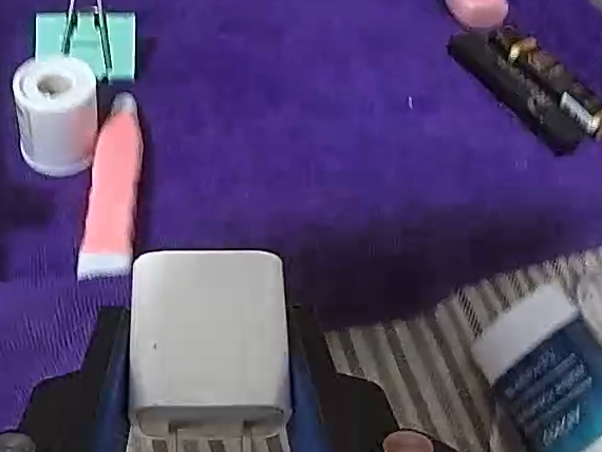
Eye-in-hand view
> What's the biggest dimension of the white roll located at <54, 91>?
4.1 cm
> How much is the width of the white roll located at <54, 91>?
2.7 cm
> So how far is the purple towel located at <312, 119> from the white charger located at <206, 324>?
16.5 cm
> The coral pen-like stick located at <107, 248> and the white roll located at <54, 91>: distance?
6.2 cm
